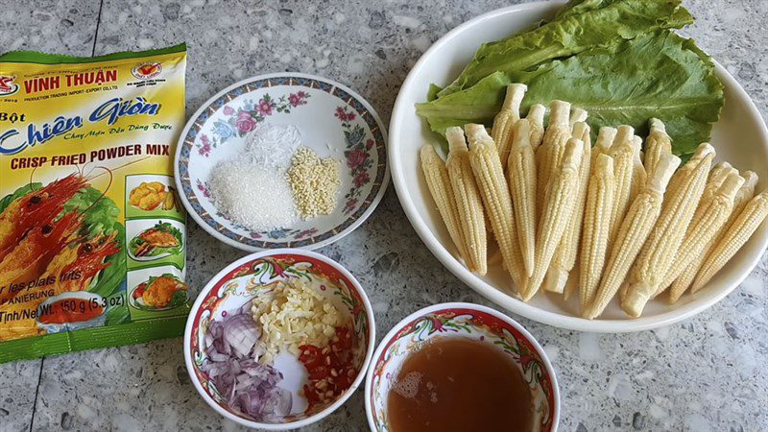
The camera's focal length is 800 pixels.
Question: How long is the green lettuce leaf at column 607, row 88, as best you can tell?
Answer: 18.4 centimetres

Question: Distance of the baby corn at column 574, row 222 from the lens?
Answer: 43.3 centimetres

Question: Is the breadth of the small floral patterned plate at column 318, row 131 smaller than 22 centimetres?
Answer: yes

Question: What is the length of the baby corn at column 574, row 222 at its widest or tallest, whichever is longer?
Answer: 9.1 centimetres

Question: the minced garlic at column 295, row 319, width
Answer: 4.1 centimetres

